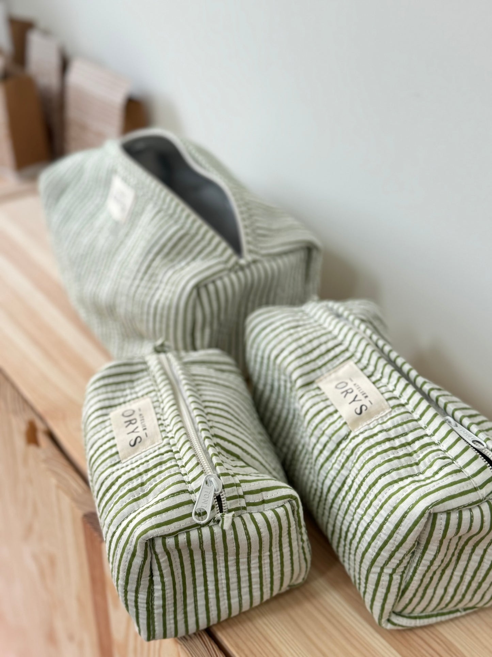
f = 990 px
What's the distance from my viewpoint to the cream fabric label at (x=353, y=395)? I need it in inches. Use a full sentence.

The cream fabric label at (x=353, y=395) sits 25.1 in from the camera.

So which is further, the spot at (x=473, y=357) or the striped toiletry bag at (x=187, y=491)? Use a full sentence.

Between the spot at (x=473, y=357) and the striped toiletry bag at (x=187, y=491), the more distant from the lens is the spot at (x=473, y=357).

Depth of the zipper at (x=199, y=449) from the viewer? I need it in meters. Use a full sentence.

The z-distance from the camera to the zipper at (x=199, y=449) is 0.609 m.

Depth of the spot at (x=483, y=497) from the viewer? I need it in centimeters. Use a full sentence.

Measured from the camera, the spot at (x=483, y=497) is 57.6 cm away.

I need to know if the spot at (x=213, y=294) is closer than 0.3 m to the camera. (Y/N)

N

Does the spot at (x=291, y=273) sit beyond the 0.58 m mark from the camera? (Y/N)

Y

